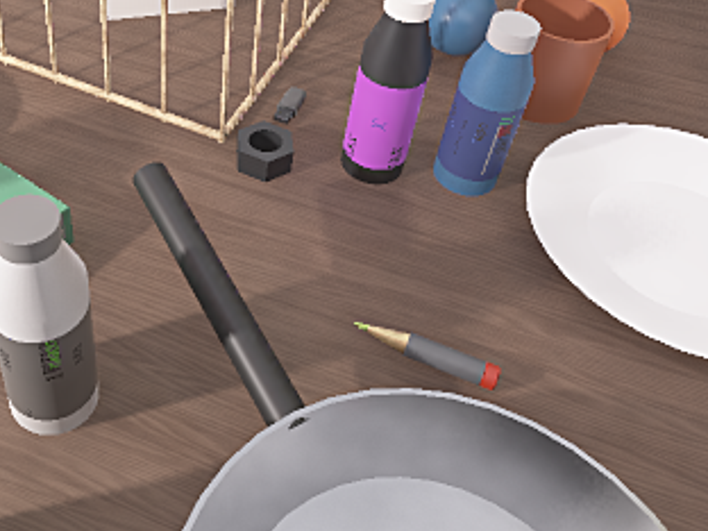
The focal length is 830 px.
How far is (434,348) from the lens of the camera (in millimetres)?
498

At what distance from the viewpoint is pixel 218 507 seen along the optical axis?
15.36 inches

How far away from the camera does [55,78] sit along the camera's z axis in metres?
0.613

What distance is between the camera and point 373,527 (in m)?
0.434

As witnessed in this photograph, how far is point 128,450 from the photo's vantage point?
0.438 meters
